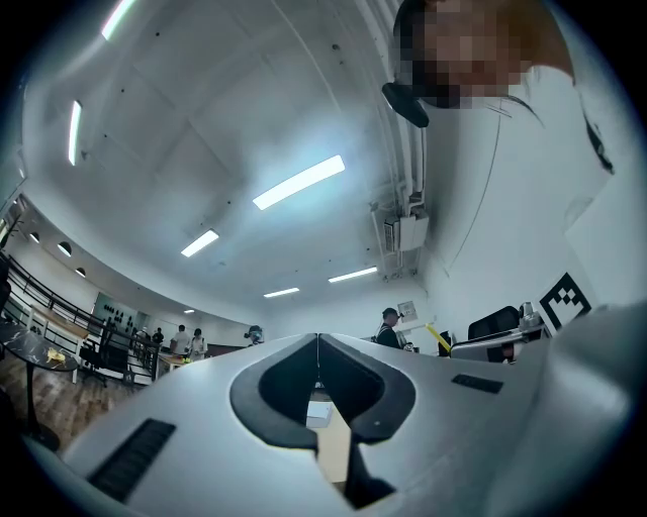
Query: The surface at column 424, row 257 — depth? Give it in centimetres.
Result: 379 cm.
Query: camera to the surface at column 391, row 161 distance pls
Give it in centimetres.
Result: 191 cm.
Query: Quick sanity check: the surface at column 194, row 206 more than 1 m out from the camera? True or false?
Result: True.
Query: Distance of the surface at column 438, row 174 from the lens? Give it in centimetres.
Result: 200 cm.
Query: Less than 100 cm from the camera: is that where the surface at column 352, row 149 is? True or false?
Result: False.
